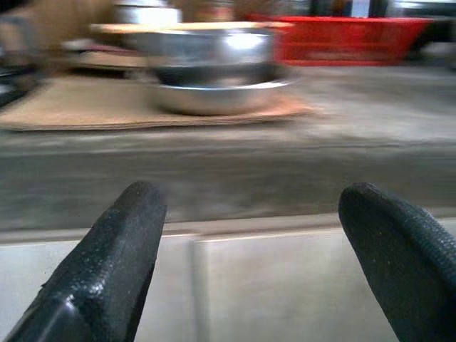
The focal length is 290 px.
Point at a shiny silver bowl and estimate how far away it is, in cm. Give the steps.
Pixel: (214, 57)
Opposite edges: (147, 59), (272, 55)
Span in the image = √((272 - 147)² + (59 - 55)²) = 125 px
Real span ≈ 11.7 cm
Depth = focal length × real span / span in the image = 290 × 11.7 / 125 = 27.1 cm
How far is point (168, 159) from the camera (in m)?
0.23
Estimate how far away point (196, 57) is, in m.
0.26
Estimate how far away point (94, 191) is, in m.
0.24
